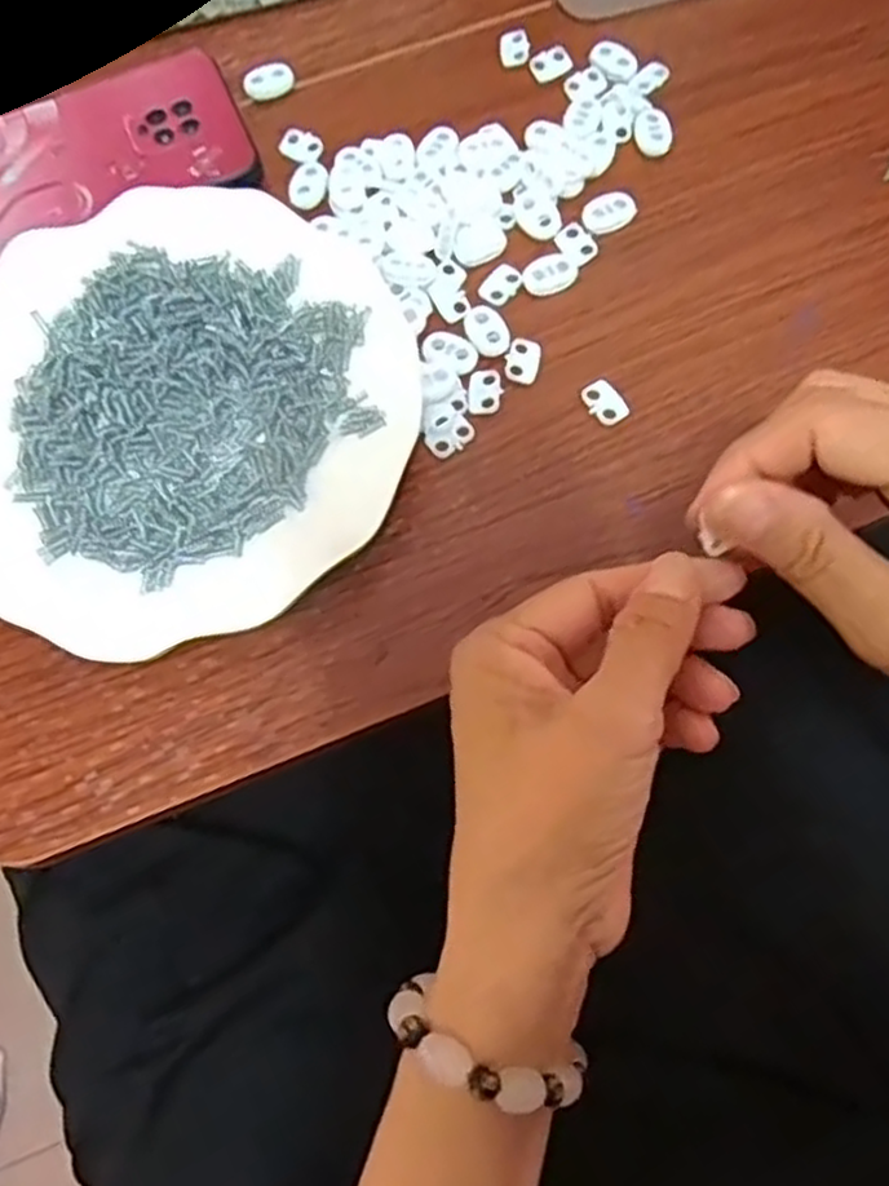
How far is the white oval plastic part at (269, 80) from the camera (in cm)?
40.0
